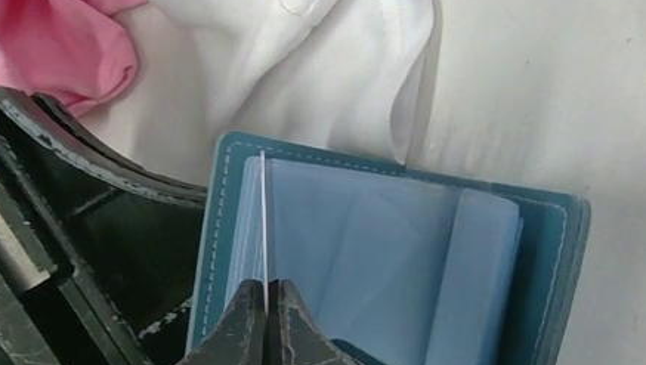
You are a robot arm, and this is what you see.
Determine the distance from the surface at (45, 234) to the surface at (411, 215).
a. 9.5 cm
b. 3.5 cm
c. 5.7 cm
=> a.
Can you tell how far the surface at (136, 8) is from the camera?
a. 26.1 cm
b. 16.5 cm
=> a.
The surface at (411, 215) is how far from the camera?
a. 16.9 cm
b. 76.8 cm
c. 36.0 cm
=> a.
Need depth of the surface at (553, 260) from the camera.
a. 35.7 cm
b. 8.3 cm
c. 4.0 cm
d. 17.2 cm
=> d.
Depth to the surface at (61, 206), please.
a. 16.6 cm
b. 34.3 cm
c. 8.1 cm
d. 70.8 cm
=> a.
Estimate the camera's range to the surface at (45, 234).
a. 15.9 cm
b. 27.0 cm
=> a.
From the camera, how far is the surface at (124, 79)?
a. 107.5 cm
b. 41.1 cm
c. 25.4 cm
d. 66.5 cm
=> c.
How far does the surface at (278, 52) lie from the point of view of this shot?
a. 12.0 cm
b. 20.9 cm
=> b.
